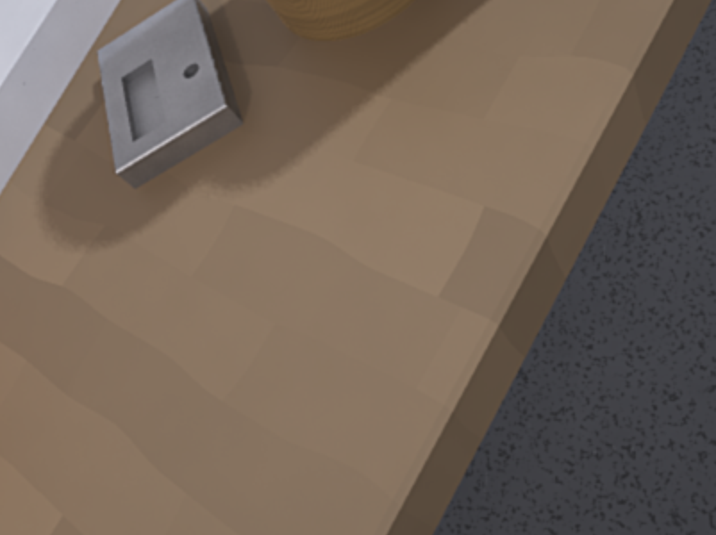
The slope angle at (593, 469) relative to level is 0°.
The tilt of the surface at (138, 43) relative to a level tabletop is 0°.
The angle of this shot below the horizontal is 53°.
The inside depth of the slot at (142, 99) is 4 mm.
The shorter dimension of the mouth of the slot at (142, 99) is 15 mm.
